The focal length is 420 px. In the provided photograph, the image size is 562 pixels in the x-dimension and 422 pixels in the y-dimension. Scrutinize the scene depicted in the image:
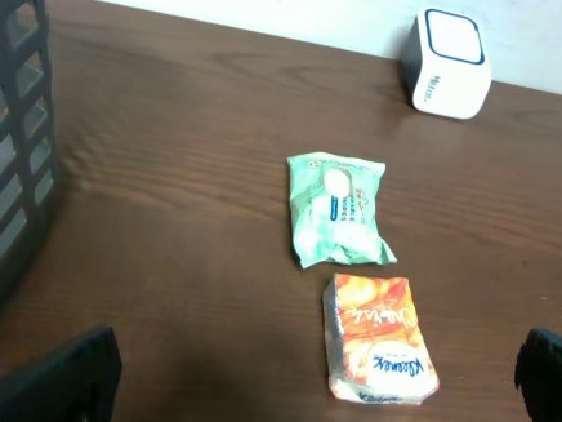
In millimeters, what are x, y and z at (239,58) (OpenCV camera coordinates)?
(-48, -179, 495)

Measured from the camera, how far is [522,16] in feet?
1.745

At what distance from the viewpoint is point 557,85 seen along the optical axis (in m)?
0.599

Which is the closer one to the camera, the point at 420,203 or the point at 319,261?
the point at 319,261

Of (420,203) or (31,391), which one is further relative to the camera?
(420,203)

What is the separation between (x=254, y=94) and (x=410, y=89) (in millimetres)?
193

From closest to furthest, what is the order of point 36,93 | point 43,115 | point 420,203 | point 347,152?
point 36,93, point 43,115, point 420,203, point 347,152

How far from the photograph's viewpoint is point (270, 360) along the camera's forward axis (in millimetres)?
243

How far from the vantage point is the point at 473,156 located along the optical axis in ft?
1.453

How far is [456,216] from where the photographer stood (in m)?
0.366

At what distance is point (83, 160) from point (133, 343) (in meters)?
0.160

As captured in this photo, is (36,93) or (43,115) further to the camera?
(43,115)

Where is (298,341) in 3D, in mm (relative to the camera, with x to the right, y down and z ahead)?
(11, 79, 254)

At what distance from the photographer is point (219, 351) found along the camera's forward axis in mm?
242

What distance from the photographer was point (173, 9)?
1.773 ft

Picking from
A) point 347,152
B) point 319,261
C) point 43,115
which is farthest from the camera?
point 347,152

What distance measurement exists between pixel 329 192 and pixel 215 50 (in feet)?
0.920

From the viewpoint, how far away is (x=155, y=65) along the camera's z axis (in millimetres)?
445

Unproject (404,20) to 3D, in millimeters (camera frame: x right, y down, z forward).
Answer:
(165, -255, 541)

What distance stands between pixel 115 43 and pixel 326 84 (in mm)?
237

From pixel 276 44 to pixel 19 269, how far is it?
0.410 meters

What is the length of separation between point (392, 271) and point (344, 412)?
11.2cm

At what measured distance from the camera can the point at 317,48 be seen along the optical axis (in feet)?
1.834
